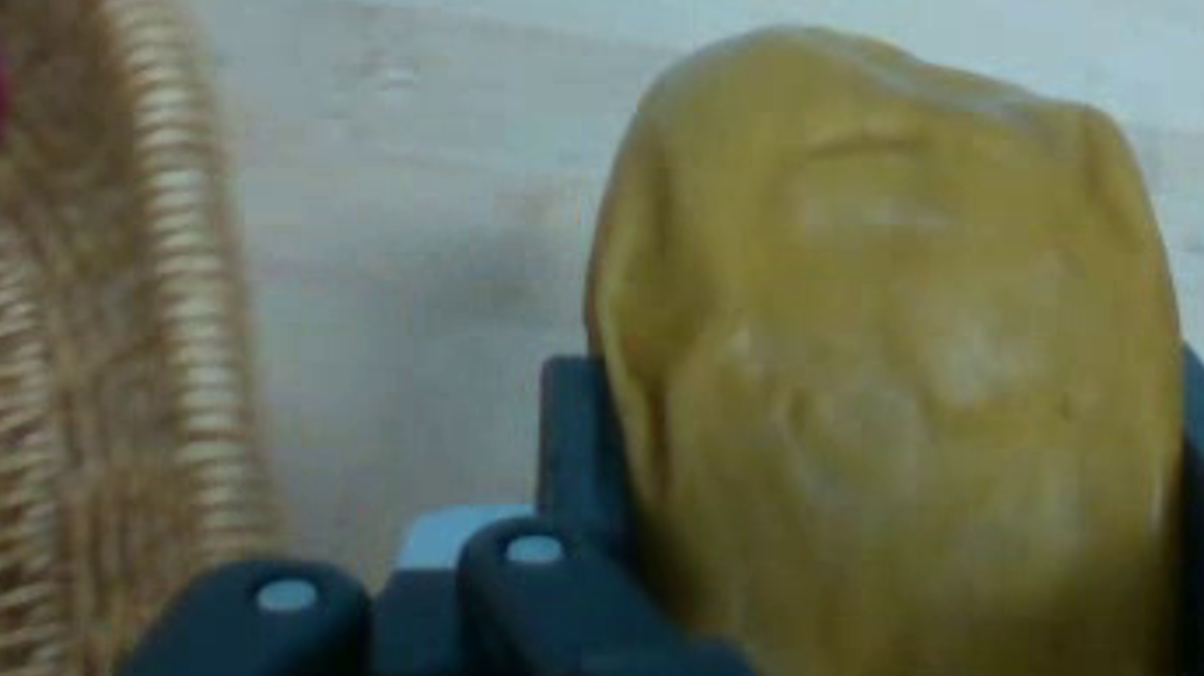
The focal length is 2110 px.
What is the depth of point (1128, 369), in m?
0.170
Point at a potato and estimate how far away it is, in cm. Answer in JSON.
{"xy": [887, 309], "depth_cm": 16.9}
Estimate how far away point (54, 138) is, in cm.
33.3
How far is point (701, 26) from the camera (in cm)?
34.5
